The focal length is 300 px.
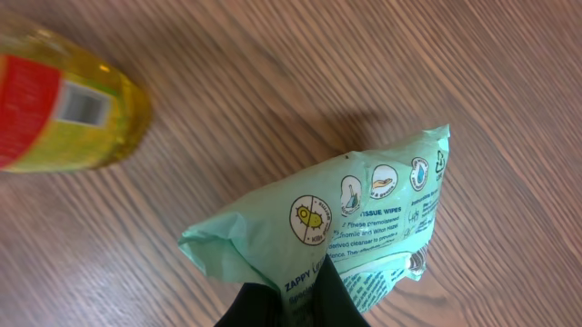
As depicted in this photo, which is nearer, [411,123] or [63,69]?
[63,69]

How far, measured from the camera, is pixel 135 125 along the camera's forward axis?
0.581 ft

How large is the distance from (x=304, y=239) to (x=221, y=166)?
0.126 meters

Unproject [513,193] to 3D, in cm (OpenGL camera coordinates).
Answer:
(15.4, -2.1, -20.3)

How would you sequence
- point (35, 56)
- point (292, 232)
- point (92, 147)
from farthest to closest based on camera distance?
point (92, 147), point (35, 56), point (292, 232)

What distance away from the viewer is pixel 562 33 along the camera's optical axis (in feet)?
0.672

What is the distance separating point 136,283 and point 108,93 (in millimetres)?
121

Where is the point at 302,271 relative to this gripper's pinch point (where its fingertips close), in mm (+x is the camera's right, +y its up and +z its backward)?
(4, 7, 21)

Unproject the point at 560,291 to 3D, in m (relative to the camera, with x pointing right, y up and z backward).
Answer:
(0.189, -0.089, -0.206)

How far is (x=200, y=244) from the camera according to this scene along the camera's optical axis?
0.253 ft

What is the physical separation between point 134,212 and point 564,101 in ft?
0.993

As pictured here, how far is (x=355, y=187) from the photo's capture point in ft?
0.311

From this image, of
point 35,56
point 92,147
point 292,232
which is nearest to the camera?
point 292,232

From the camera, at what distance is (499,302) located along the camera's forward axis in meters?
0.203

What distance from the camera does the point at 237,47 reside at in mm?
192

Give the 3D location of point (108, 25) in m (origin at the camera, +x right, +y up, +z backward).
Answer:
(-0.118, 0.089, -0.188)

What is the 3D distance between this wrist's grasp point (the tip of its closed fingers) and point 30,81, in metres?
0.112

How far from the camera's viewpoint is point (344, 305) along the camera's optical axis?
0.062m

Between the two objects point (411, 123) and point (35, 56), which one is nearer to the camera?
point (35, 56)

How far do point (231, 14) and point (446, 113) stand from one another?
15.8cm

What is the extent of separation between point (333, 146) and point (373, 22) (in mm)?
88

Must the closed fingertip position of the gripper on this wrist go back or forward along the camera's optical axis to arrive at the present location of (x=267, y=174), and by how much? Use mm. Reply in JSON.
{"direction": "forward", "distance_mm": 98}

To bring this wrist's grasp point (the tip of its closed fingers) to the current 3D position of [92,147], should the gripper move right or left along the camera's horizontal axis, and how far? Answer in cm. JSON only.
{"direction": "left", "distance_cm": 9.9}

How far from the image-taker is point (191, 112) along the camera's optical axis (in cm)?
19.1

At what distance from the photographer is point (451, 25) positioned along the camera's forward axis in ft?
0.657

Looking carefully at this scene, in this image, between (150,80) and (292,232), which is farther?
(150,80)

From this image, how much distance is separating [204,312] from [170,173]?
9.3 centimetres
